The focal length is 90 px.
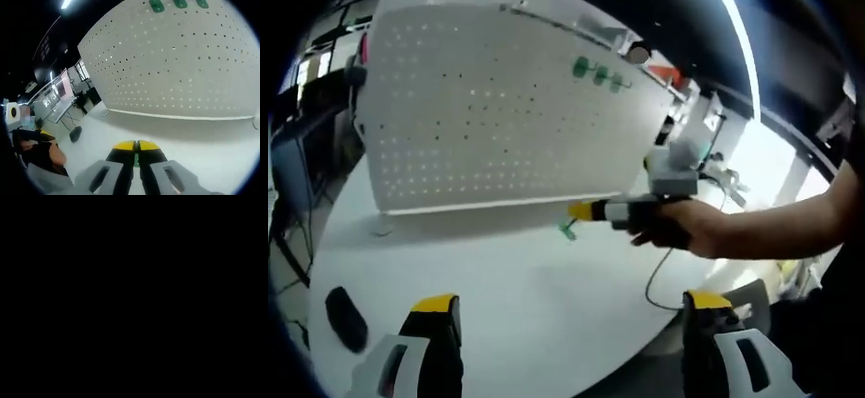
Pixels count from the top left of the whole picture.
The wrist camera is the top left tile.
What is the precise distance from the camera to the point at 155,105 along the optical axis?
264mm

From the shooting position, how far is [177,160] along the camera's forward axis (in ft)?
0.470

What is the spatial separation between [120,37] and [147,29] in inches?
3.10

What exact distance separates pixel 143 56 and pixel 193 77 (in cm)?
12.6

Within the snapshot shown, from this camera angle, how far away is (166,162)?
0.052 metres

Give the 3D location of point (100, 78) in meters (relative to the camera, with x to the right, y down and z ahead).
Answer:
(-0.143, -0.086, 0.323)

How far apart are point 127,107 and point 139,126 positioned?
0.100 meters

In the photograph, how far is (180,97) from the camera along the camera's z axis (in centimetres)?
20.4

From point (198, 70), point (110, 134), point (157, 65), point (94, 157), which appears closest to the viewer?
point (198, 70)

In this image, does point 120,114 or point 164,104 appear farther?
point 120,114

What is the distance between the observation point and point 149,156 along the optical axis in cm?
6.5

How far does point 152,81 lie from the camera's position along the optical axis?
22.1 cm

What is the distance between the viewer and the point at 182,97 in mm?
202

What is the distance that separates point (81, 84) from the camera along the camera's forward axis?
420.9 centimetres

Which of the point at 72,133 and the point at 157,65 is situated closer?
the point at 157,65

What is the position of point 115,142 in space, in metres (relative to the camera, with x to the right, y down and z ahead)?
(-0.066, 0.140, 0.251)

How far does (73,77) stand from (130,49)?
5668 mm
